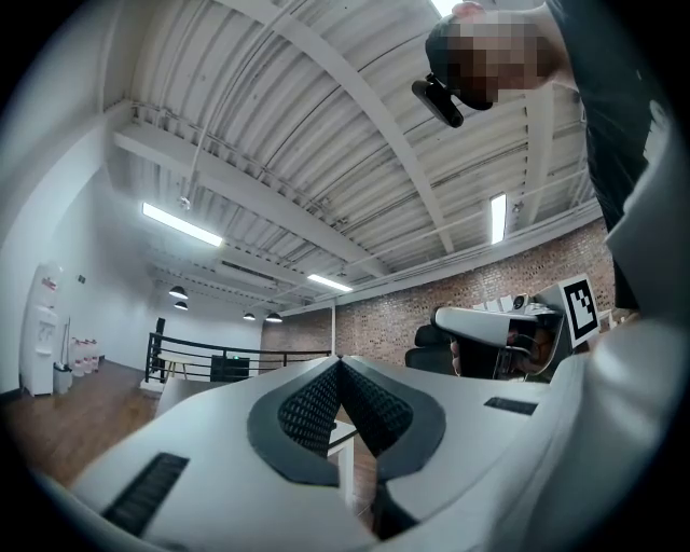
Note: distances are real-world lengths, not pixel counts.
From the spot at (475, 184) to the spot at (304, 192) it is 2.44 m.
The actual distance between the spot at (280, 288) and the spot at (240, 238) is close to 2.39 m.
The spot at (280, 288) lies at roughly 4.94 m from the camera.
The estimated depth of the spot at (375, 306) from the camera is 4.28 m.
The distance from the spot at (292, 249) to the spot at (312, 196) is 1.44 m.
